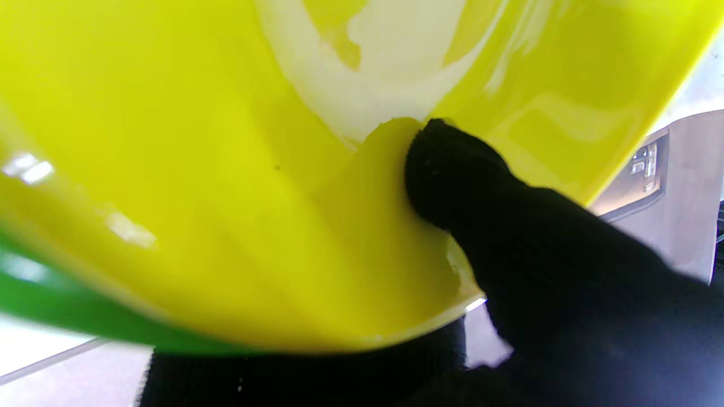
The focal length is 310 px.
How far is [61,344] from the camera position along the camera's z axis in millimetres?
274

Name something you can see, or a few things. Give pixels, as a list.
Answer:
- yellow bowl [226, 169]

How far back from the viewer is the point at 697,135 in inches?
25.18

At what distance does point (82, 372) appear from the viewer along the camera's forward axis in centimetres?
28.5

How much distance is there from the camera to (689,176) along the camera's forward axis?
0.667m

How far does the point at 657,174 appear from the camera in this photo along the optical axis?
2.017 ft

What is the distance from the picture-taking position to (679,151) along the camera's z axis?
629mm

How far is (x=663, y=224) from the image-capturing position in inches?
27.01

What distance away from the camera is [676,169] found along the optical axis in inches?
25.39
